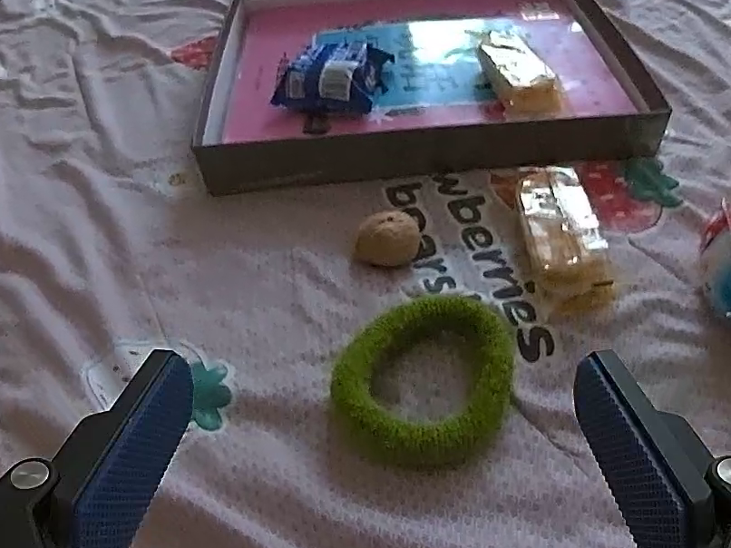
Prompt: Am I right that the flat-lying green scrunchie is wider than 110 millimeters?
Response: No.

Prompt: How far would I have to move to get from the bedsheet @ (x=16, y=228) to the flat-lying green scrunchie @ (x=384, y=437) in a straight line? Answer in a sentence.
Response: I'd say 262 millimeters.

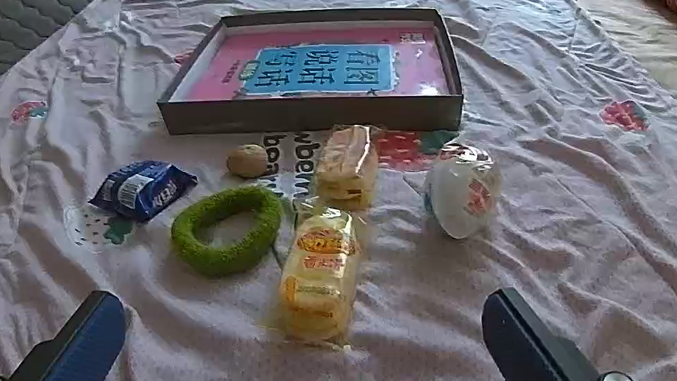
Prompt: Am I right that the small toy @ (x=242, y=255) is wider than 50 millimeters?
Response: Yes.

Prompt: How far would I have to move to get from the small toy @ (x=242, y=255) to the shallow dark box @ (x=293, y=113) in a straight line? Answer in a sentence.
Response: I'd say 171 millimeters.

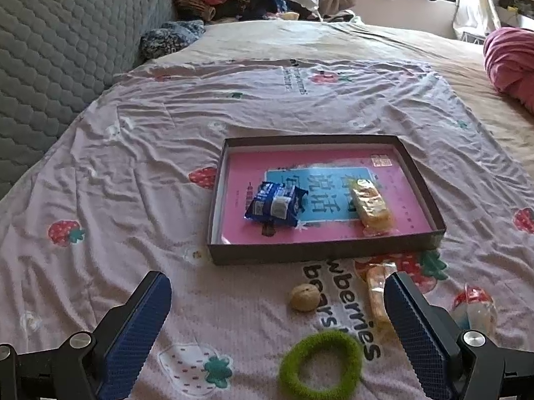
Prompt: Am I right that the tray is wider than 740 millimeters?
Response: No.

Prompt: How far would I have to move to get from the tray @ (x=320, y=164) to the strawberry-print sheet @ (x=115, y=203) in a straight line? Answer in a sentence.
Response: I'd say 335 millimeters.

